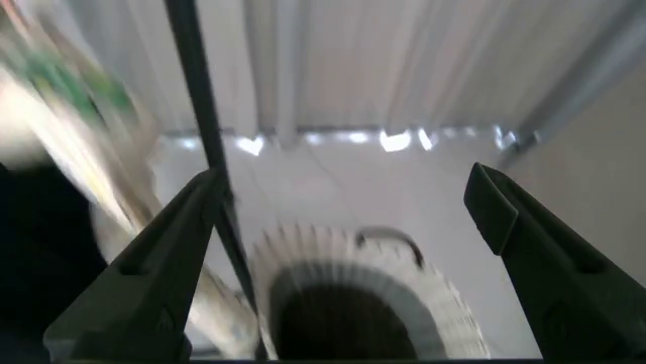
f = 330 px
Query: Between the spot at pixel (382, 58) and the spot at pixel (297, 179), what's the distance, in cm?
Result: approx. 55.6 cm
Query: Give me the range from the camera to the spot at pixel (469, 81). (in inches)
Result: approx. 53.0 in
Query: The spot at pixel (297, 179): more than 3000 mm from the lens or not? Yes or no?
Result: no
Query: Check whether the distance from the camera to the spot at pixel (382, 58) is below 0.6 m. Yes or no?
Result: no
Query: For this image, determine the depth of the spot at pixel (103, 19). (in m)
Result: approx. 0.938 m
